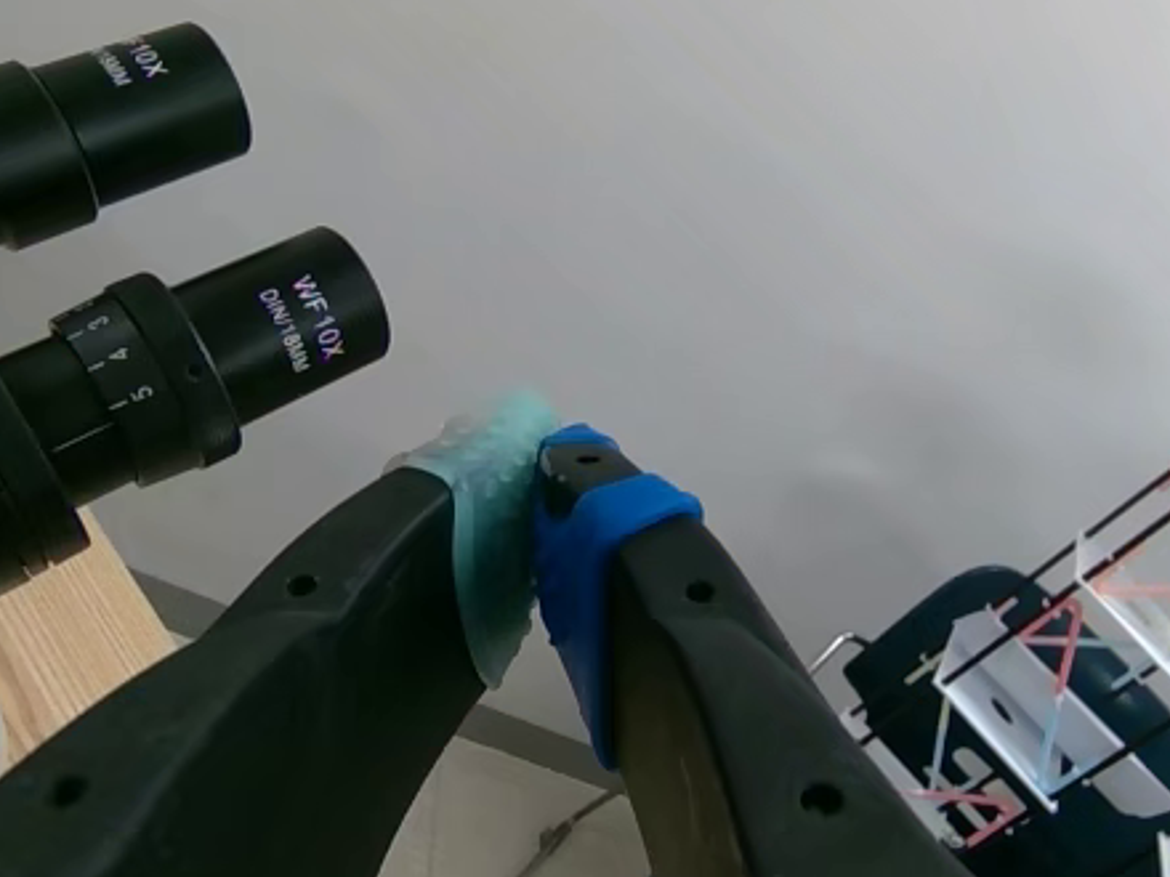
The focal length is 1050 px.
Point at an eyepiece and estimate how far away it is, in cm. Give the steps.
Pixel: (9, 155)
Edge pixels: (35, 70), (85, 221)
Size in pixels = √((85 − 35)² + (221 − 70)²) = 159 px
Physical size ≈ 2.9 cm
Depth = focal length × physical size ÷ size in pixels = 1050 × 2.9 ÷ 159 = 19.2 cm
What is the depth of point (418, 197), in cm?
105.1
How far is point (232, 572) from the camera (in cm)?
136.1
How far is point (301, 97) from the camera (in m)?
0.98
